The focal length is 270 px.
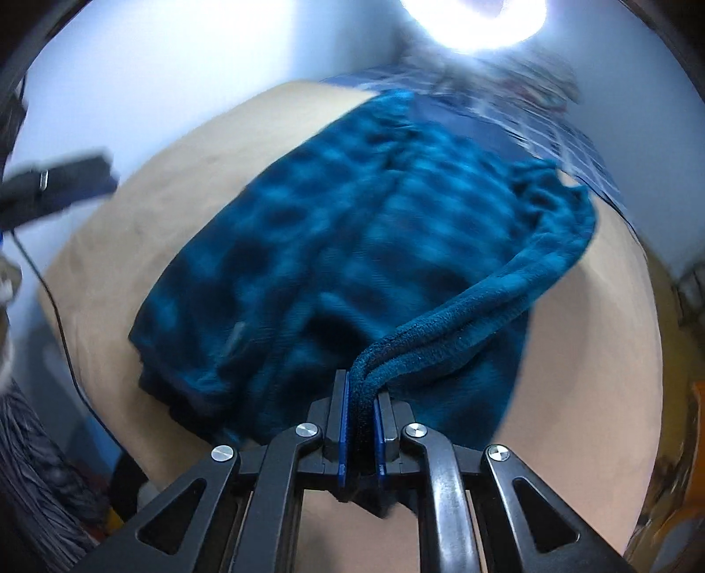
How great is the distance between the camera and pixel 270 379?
160 mm

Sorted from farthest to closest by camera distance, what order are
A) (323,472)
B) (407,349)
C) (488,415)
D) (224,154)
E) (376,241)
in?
(224,154) → (376,241) → (488,415) → (407,349) → (323,472)

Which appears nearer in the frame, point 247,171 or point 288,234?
point 288,234

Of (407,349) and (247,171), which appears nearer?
(407,349)

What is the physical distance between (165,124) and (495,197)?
1.817 feet

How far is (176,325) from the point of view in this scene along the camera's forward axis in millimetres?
167

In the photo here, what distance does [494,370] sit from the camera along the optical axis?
0.576 feet

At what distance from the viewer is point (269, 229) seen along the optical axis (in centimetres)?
21.1

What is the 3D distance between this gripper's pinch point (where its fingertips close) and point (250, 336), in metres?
0.076

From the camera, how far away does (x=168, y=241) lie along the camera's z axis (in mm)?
236

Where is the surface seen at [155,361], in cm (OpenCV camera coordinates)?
(-14.1, 4.3, 15.3)

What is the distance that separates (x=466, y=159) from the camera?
31.2 cm

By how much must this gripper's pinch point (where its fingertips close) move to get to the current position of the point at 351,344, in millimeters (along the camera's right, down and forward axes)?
(-2, -8, 46)

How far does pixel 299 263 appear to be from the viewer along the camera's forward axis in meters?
0.192

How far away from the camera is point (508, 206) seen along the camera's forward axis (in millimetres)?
275

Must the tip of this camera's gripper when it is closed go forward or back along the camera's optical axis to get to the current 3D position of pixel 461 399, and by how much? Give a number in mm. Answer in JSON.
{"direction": "forward", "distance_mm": 33}

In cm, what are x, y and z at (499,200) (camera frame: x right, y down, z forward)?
(17.5, -12.1, 27.7)

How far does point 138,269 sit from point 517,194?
46.5 centimetres

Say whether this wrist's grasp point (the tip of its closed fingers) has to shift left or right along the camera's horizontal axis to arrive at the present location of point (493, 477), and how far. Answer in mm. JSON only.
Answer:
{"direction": "right", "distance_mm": 36}

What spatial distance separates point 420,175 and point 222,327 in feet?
0.827

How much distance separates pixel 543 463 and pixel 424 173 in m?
0.318

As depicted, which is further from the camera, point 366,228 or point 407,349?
point 366,228

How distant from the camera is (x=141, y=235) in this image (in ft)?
0.789

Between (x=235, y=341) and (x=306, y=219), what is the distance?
118 mm

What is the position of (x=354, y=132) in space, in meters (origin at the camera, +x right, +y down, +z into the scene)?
(0.002, -0.216, 0.300)

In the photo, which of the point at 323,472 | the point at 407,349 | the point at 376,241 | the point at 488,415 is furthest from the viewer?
the point at 376,241

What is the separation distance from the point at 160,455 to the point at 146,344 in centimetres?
8.9
